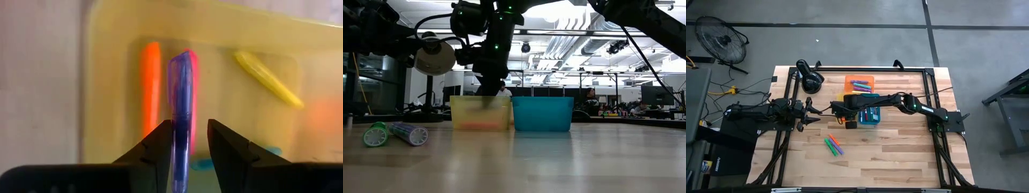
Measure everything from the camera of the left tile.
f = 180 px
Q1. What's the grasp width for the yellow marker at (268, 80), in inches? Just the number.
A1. 0.6

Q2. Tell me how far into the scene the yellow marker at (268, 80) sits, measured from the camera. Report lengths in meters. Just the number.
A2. 0.156

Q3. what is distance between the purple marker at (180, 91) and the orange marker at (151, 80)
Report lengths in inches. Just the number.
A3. 1.4

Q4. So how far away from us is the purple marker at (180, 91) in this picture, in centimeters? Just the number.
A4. 11.2

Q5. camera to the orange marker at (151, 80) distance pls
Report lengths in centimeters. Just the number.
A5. 13.8

